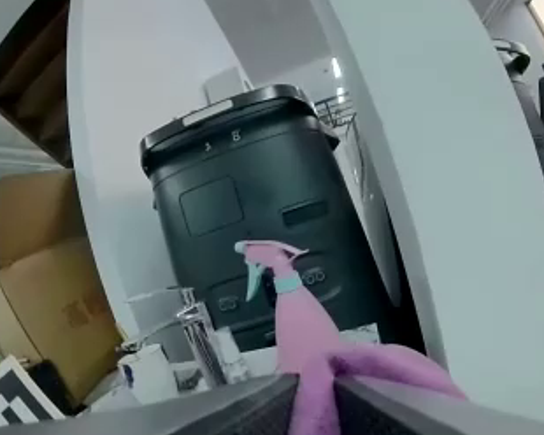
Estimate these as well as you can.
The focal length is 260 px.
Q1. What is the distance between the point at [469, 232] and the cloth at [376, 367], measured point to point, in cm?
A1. 28.6 centimeters

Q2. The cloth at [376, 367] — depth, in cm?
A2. 9.4 centimeters

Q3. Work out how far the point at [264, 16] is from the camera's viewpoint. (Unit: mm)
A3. 3180 millimeters

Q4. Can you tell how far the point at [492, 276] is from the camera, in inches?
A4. 10.7 inches

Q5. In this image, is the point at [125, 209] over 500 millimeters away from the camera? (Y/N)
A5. Y

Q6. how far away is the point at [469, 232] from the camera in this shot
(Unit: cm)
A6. 28.2 centimeters

